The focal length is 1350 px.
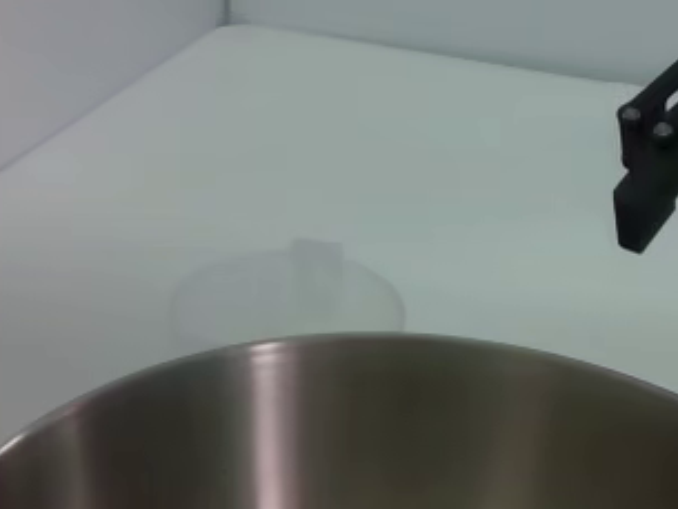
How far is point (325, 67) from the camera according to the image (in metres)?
0.81

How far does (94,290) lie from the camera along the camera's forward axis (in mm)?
562

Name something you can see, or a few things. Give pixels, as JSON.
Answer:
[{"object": "clear grain cup", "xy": [287, 298]}]

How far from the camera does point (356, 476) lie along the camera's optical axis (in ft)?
1.23

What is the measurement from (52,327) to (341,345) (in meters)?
0.20

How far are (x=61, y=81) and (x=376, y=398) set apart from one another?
37.6 centimetres

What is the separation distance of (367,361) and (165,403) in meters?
0.06

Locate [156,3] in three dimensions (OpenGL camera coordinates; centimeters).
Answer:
(-10.3, 14.3, -77.6)

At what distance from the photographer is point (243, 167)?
67.7 cm

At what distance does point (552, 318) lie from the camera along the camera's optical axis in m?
0.56

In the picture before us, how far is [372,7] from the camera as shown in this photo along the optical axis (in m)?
0.84

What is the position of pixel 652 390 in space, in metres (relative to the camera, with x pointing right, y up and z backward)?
(0.083, -0.036, -0.357)

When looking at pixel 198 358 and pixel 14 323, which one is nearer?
pixel 198 358

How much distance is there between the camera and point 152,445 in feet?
1.14

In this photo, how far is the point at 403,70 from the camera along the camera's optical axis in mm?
809

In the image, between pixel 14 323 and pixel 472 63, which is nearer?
pixel 14 323

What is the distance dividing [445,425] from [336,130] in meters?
0.37

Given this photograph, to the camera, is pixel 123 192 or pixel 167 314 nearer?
pixel 167 314
